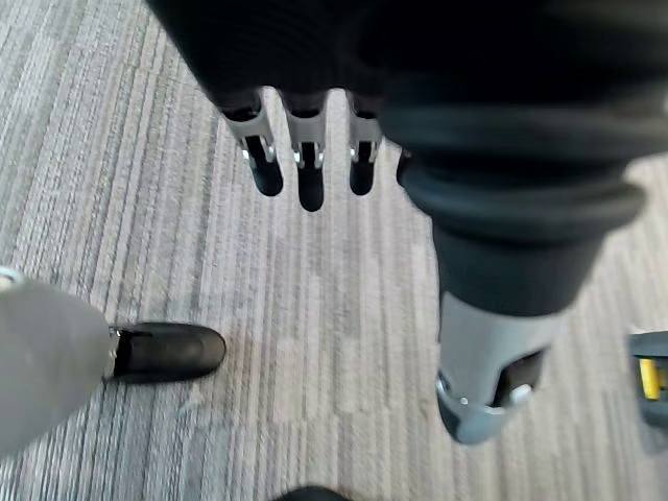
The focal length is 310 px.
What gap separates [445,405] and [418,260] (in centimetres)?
50.6

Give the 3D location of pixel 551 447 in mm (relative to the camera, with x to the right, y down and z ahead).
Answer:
(429, 387, 647)

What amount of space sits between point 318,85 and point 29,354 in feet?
0.61

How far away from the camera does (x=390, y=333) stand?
505 mm

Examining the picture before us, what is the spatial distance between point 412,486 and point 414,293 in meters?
0.29

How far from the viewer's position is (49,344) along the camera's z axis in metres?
0.17

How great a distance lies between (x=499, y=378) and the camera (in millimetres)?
66

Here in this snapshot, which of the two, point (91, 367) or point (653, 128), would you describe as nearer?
point (653, 128)

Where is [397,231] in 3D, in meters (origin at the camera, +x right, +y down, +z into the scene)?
(0.098, -0.051, 0.568)

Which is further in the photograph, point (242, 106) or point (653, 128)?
point (242, 106)

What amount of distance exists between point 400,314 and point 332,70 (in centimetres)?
48.6

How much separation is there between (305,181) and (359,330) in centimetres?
35.0

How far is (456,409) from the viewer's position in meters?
0.08

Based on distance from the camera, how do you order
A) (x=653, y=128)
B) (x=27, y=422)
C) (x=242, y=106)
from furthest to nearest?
(x=27, y=422) > (x=242, y=106) > (x=653, y=128)

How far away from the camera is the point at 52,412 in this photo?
17.8 centimetres

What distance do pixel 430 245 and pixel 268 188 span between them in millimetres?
472

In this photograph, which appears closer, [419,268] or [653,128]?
[653,128]

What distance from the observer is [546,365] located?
69.9cm

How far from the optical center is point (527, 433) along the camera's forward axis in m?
0.61

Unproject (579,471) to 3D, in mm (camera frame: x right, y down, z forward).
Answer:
(517, 463, 683)

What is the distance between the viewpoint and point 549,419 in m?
0.66

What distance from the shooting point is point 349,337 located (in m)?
0.47

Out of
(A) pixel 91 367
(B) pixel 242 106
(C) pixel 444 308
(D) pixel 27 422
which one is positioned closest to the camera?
(C) pixel 444 308
